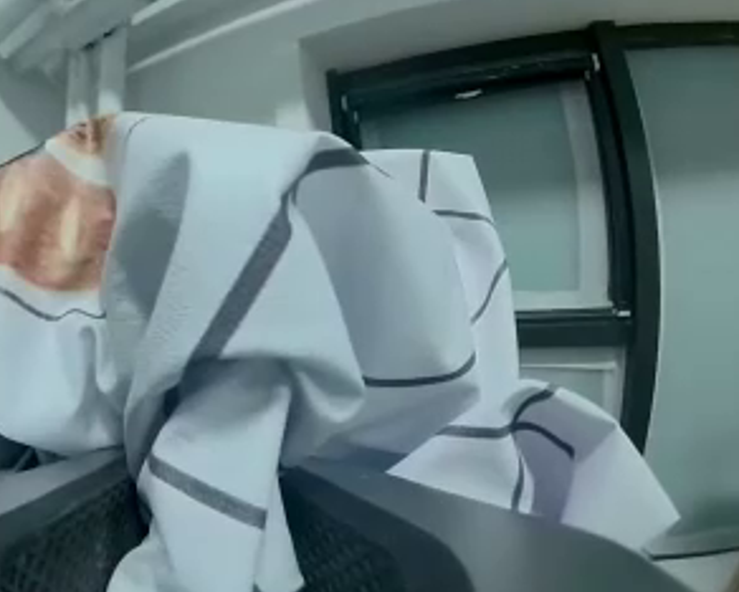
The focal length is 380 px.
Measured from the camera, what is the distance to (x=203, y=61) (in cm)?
102.8

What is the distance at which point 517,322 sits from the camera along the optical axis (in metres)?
1.210

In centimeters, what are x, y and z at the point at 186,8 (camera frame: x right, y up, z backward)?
(-52.1, 94.9, -94.1)

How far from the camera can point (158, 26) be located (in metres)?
0.988

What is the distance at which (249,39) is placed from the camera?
99.1 cm

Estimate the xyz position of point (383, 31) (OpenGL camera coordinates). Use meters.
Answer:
(0.092, 0.745, -0.996)

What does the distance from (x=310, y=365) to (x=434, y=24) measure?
121.1cm

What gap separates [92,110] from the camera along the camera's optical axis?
92.5 cm

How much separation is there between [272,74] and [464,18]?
0.579 m

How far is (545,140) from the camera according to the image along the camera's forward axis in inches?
46.84

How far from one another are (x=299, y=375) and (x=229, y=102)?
46.81 inches

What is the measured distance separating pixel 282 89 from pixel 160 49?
0.563 meters

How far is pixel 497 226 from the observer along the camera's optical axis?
1.254m

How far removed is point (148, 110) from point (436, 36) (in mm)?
1001

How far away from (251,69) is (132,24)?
49.7 cm

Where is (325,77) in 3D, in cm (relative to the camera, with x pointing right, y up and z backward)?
(-10.6, 73.1, -118.4)

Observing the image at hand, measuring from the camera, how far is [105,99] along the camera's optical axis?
891 mm

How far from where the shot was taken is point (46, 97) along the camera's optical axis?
102.0 cm
